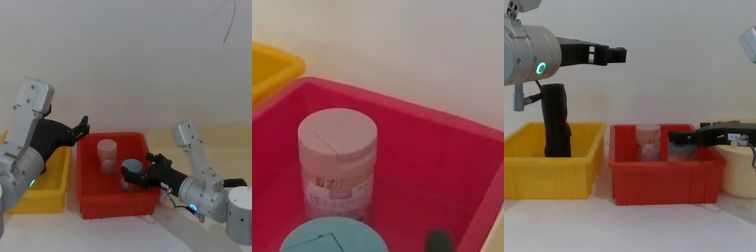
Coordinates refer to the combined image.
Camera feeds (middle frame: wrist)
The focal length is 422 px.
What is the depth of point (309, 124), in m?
0.261
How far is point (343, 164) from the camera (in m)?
0.243
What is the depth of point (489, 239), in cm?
19.4
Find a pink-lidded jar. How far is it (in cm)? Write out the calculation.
Location: (339, 164)
Opposite edges: (301, 162), (375, 164)
Size in the image = sqrt((375 - 301)**2 + (164 - 162)**2) = 74 px
True size ~ 4.5 cm
Depth = focal length * true size / size in the image = 422 * 4.5 / 74 = 25.7 cm
